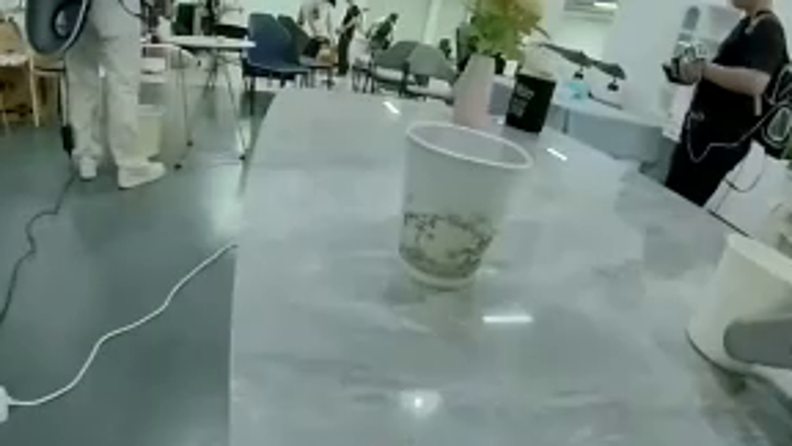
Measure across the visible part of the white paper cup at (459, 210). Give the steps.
Actual span ~ 10.4 cm
Edge pixels: (446, 287), (473, 130)
Span in the image = sqrt((473 - 446)**2 + (287 - 130)**2) = 159 px
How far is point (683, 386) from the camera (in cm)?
21.9
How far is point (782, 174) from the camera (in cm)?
252.3
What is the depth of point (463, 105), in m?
0.660
